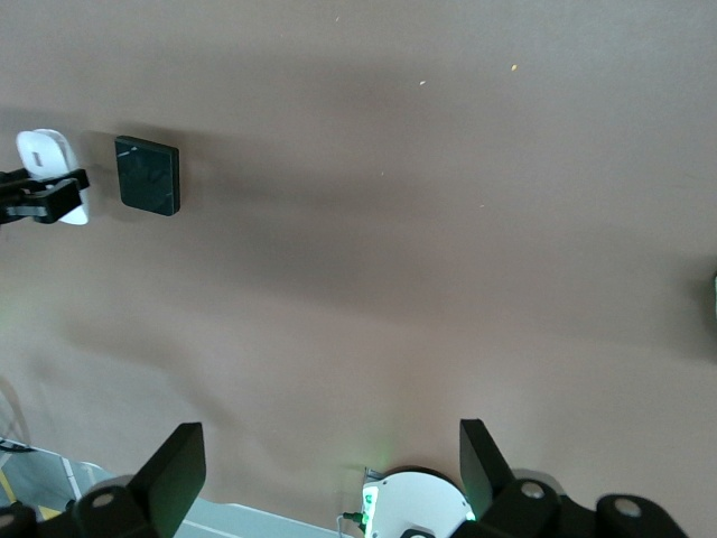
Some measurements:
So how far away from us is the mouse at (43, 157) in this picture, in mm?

489 mm.

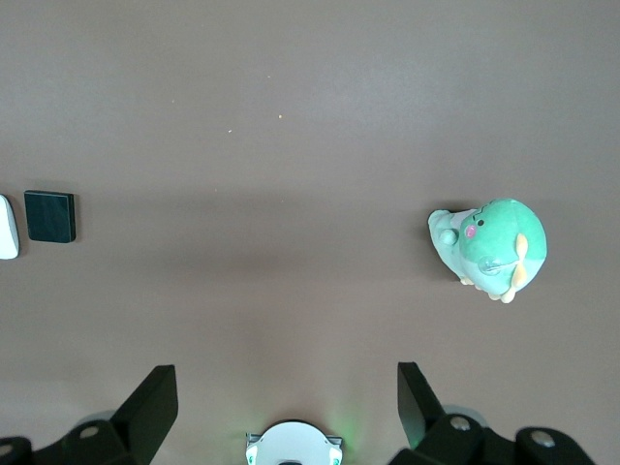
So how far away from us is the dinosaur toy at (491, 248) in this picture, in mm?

456 mm.

